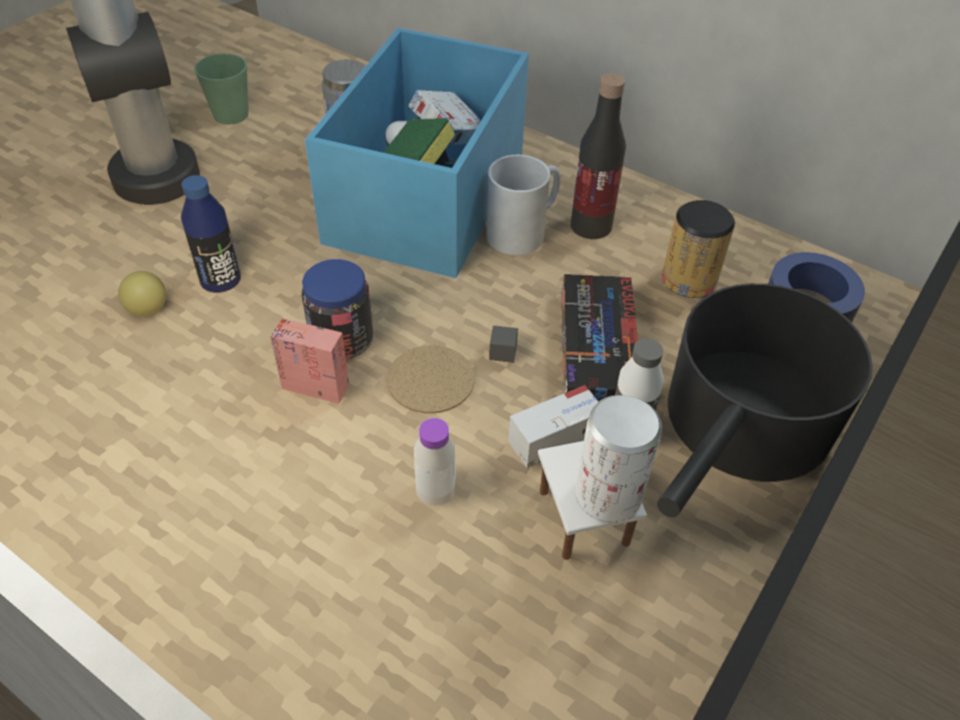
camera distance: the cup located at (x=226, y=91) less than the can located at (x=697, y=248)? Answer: no
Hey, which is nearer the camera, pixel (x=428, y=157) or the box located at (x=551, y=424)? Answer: box located at (x=551, y=424)
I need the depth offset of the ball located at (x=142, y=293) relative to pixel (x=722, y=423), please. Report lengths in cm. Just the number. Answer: 21
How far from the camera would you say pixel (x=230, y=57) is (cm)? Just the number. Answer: 139
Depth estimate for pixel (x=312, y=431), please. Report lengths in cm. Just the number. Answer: 101
